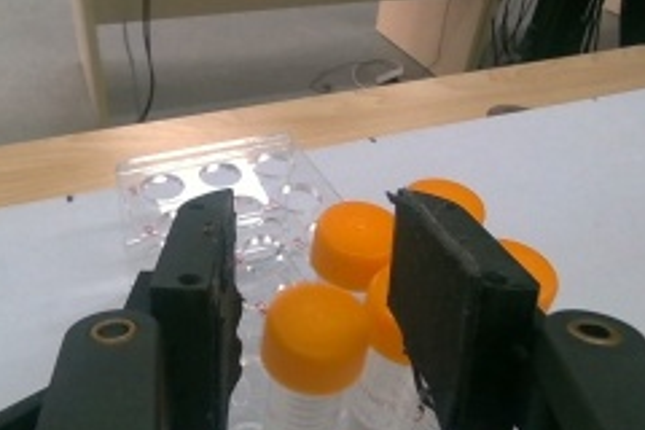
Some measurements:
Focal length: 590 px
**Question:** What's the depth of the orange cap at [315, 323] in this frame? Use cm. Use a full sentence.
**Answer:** Along the camera's viewing axis, the orange cap at [315, 323] is 11.8 cm out.

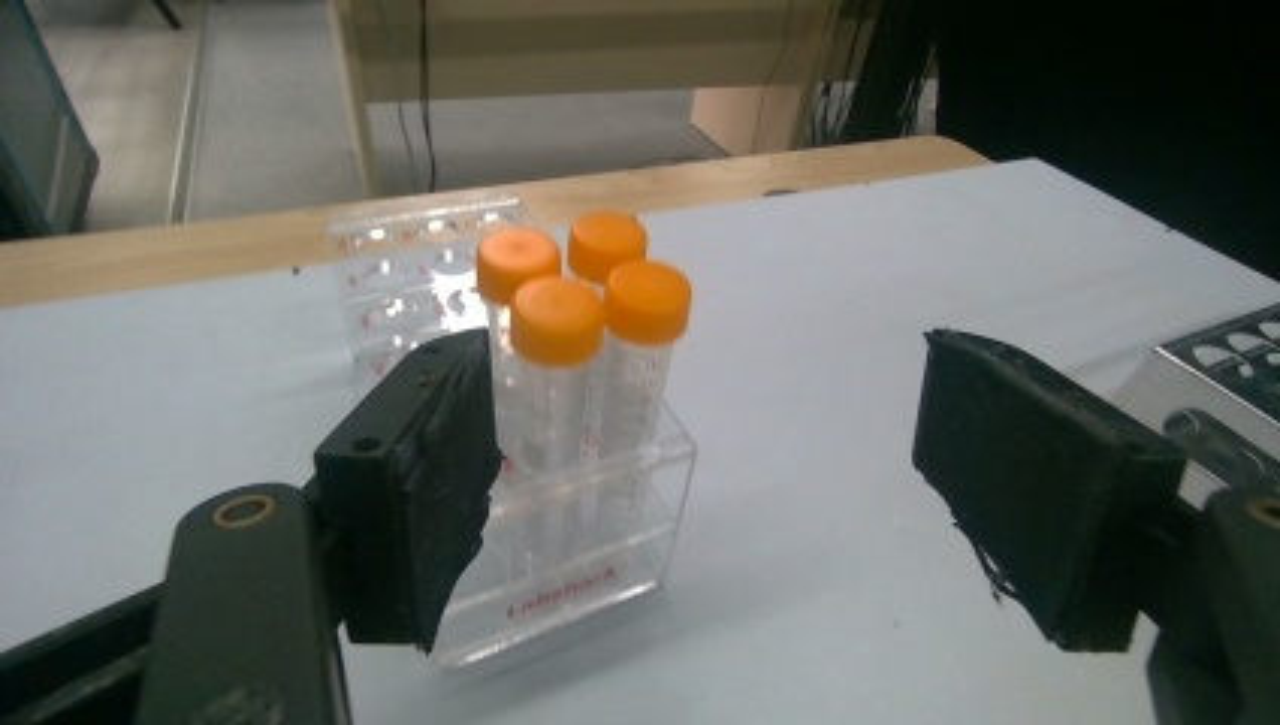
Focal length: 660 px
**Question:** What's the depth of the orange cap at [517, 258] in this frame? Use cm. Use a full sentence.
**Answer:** Along the camera's viewing axis, the orange cap at [517, 258] is 15.9 cm out.

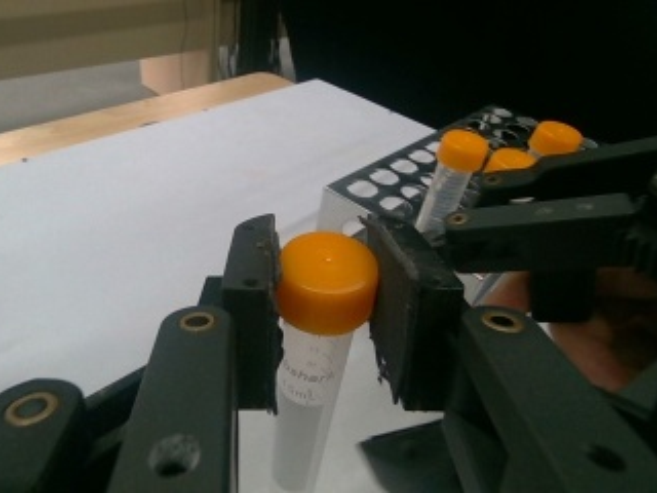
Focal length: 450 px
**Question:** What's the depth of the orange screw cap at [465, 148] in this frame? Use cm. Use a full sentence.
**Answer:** Along the camera's viewing axis, the orange screw cap at [465, 148] is 20.2 cm out.

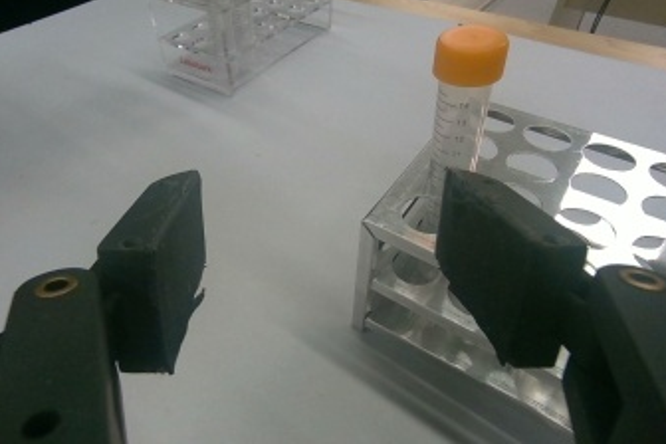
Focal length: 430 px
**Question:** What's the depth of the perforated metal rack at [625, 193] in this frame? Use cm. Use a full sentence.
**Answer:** Along the camera's viewing axis, the perforated metal rack at [625, 193] is 15.9 cm out.

